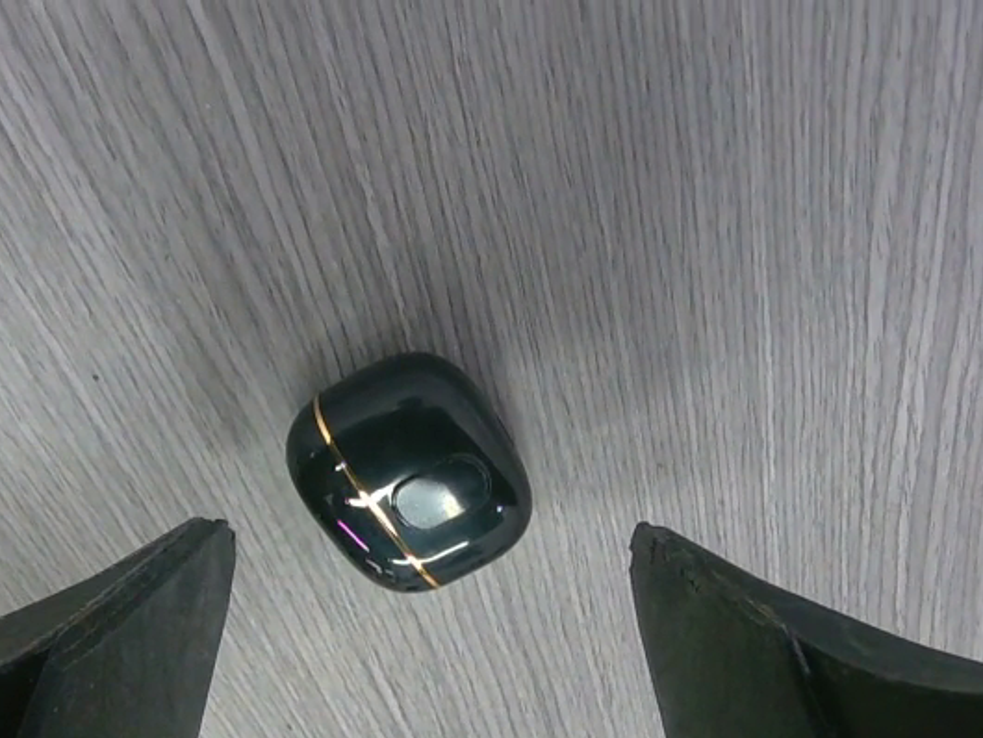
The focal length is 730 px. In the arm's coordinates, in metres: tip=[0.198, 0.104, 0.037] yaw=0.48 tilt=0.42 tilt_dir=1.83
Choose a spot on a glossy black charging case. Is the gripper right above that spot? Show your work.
Glossy black charging case: at (405, 468)
Where the gripper would land: (429, 529)
Offset right in the picture ~ -0.005 m
Offset up in the picture ~ 0.015 m
Picture right, in the arm's axes = (cos(yaw), sin(yaw)) = (cos(0.48), sin(0.48)) = (0.887, 0.462)
Picture up, in the arm's axes = (-sin(yaw), cos(yaw)) = (-0.462, 0.887)
Move = offset right * picture right + offset up * picture up = -0.005 * (0.887, 0.462) + 0.015 * (-0.462, 0.887) = (-0.011, 0.011) m
Goal = tip + move = (0.198, 0.104) + (-0.011, 0.011) = (0.187, 0.115) m
Length of the move = sqrt((-0.011)**2 + 0.011**2) = 0.016 m
Lined up (within 0.02 m)? 0.016 < 0.02, so yes
